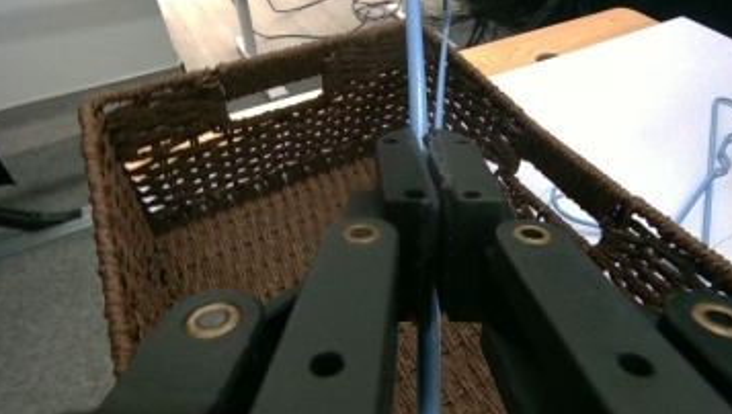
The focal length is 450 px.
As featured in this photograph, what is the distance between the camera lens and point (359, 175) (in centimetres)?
40.8

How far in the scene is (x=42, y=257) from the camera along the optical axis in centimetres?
116.6

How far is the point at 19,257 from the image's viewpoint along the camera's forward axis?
1.17 meters

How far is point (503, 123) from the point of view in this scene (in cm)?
31.1

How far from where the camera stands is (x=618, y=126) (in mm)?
469

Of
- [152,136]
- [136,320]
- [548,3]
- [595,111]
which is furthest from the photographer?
[548,3]

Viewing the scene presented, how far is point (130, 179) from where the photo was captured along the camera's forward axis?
1.094 ft

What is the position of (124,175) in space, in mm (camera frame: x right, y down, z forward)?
(-167, -22, 317)

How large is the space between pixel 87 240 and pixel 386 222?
1345 millimetres

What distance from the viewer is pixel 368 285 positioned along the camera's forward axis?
0.222ft

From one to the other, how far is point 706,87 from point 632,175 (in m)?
0.23

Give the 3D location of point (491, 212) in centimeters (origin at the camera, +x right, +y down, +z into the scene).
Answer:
(2.4, 0.1, 8.5)

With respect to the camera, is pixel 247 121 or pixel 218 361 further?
pixel 247 121

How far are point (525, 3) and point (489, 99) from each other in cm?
174.1

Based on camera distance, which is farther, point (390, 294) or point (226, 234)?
point (226, 234)

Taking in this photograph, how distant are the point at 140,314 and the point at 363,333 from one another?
0.21 m

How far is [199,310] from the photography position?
0.218ft

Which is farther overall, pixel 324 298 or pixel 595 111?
pixel 595 111

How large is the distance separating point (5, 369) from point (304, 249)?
3.228ft

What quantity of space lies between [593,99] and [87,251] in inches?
47.99

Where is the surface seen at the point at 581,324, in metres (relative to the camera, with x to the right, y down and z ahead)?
(0.029, 0.016, 0.058)

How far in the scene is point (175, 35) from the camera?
194.0cm

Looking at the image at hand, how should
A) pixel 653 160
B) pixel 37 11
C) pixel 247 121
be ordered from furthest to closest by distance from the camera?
pixel 37 11
pixel 653 160
pixel 247 121
